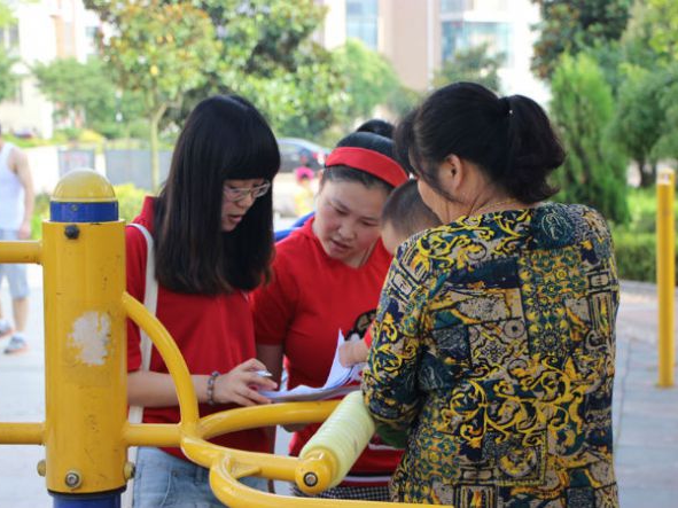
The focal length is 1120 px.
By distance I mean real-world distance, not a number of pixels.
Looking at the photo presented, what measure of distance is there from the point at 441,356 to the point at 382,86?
5320 centimetres

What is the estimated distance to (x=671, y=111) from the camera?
9.79 meters

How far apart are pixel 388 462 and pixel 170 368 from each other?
3.12 feet

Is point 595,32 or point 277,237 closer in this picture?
point 277,237

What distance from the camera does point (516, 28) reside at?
70.5m

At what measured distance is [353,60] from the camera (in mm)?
52162

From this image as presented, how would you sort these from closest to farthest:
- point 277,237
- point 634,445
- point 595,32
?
point 277,237
point 634,445
point 595,32

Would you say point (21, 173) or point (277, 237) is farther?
point (21, 173)

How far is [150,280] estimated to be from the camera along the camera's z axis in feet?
7.09

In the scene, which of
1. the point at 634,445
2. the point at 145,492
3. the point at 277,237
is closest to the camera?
the point at 145,492

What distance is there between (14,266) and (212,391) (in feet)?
19.3

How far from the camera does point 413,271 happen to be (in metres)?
1.70

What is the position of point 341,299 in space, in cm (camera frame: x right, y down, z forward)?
(1, 10, 256)

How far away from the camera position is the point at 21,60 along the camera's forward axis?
42.2 meters

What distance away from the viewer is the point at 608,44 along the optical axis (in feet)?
69.0

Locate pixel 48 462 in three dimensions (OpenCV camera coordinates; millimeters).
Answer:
(-458, 330, 1767)

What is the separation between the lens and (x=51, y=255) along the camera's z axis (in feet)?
5.57

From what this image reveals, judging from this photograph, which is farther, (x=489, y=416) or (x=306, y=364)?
(x=306, y=364)

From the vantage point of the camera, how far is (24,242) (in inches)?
68.2

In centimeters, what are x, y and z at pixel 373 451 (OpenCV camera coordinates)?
(8, 45, 258)

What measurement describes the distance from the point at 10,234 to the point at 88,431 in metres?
6.11

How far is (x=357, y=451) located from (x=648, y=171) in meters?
17.4

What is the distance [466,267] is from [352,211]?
880 mm
